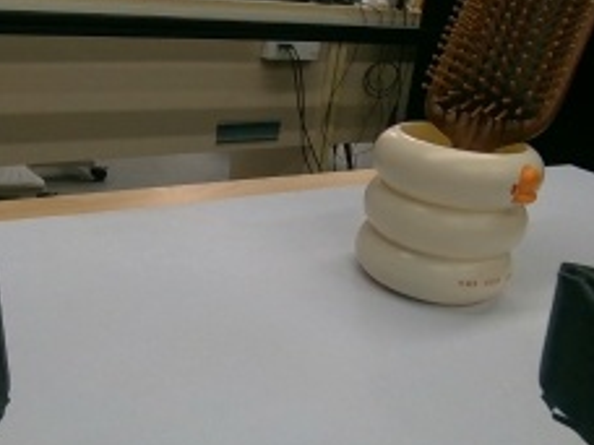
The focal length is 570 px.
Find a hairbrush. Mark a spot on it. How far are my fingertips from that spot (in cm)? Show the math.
Where the fingertips would meet: at (262, 290), depth ≈ 11.4 cm
Hairbrush: at (522, 22), depth ≈ 34.5 cm
Forward = object depth - fingertip depth = 34.5 - 11.4 = 23.1 cm
Right of the fingertips ≈ 18.0 cm
Down from the fingertips ≈ -15.0 cm
Distance = sqrt(forward^2 + right^2 + down^2) = sqrt(23.1^2 + 18.0^2 + (-15.0)^2) = 32.9 cm
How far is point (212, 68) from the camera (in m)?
1.537
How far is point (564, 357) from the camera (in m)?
0.086
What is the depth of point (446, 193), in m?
0.326
